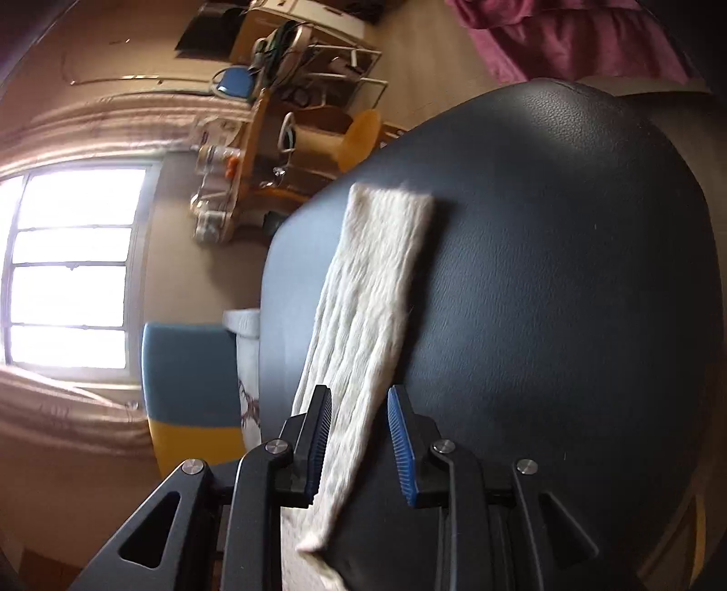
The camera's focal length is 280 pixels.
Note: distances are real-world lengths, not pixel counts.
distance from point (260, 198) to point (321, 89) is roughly 685 mm
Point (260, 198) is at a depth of 808 mm.
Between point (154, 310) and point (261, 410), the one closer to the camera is point (261, 410).
